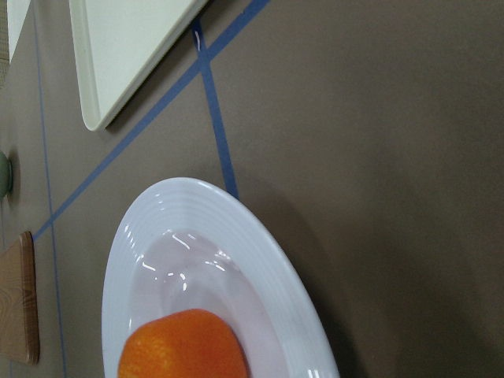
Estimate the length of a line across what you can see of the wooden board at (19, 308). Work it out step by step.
Physical size ≈ 21.7 cm
Edges: (19, 235), (19, 361)
Size in pixels = 361 - 235 = 126 px
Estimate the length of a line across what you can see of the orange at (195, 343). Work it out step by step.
Physical size ≈ 6.0 cm
Edges: (125, 343), (239, 343)
Size in pixels = 239 - 125 = 114 px
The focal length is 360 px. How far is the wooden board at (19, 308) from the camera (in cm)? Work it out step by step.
Depth = focal length × physical size / size in pixels = 360 × 21.7 / 126 = 62.0 cm
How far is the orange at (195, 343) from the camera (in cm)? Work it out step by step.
Depth = focal length × physical size / size in pixels = 360 × 6.0 / 114 = 18.9 cm
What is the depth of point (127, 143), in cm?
33.8
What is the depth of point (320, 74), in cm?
17.7
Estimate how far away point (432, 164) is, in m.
0.14
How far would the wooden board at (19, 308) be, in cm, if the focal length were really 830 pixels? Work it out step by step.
Depth = focal length × physical size / size in pixels = 830 × 21.7 / 126 = 142.9 cm
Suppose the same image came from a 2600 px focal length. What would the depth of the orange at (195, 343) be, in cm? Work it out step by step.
Depth = focal length × physical size / size in pixels = 2600 × 6.0 / 114 = 136.8 cm
